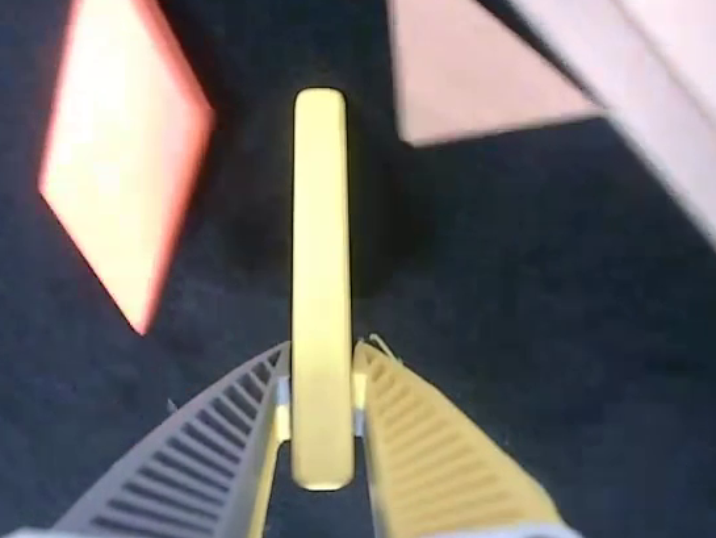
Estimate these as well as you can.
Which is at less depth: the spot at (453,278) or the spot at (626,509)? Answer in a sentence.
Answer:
I'd say the spot at (453,278).
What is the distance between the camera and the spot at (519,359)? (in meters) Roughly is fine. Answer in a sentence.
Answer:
The camera is 0.13 metres from the spot at (519,359).
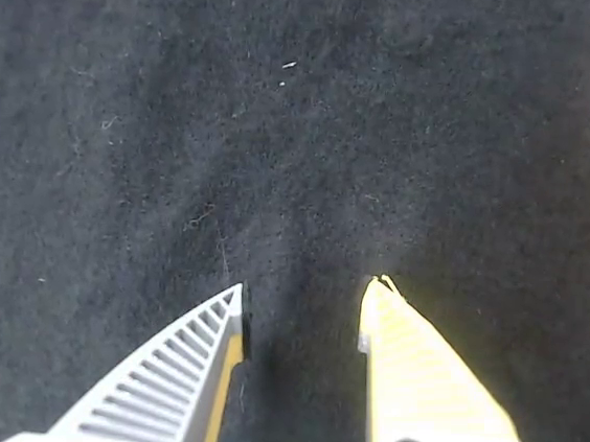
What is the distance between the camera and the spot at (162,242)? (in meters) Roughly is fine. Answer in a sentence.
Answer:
The camera is 0.14 metres from the spot at (162,242).
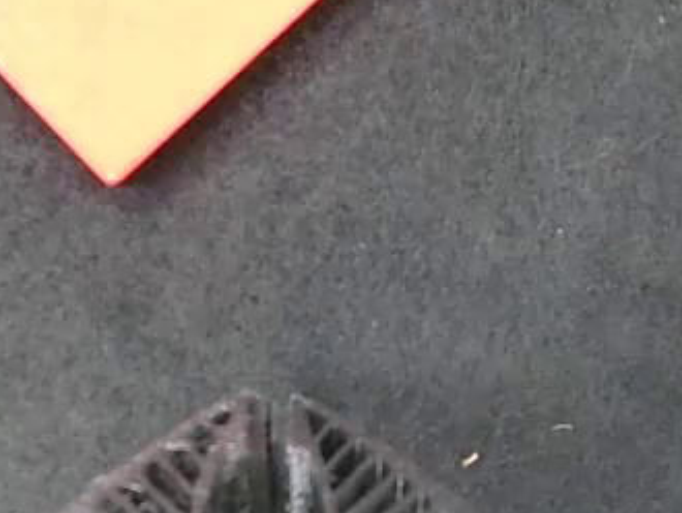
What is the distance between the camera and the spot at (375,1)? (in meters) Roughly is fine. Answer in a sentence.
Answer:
The camera is 0.14 metres from the spot at (375,1).
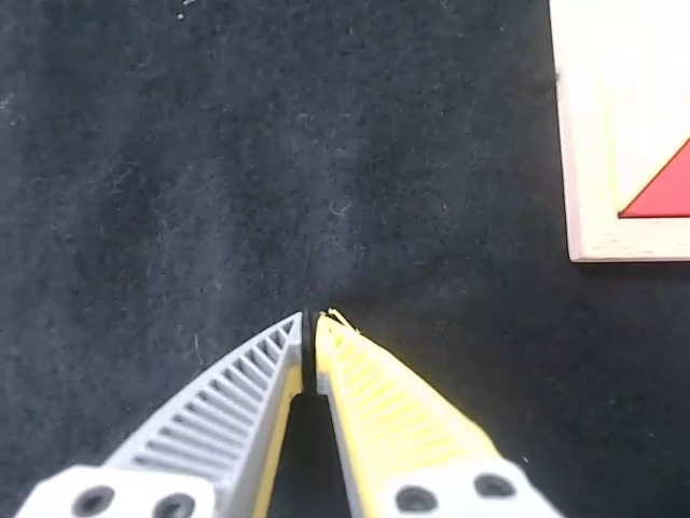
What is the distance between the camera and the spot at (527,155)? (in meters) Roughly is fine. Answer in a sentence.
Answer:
The camera is 0.14 metres from the spot at (527,155).
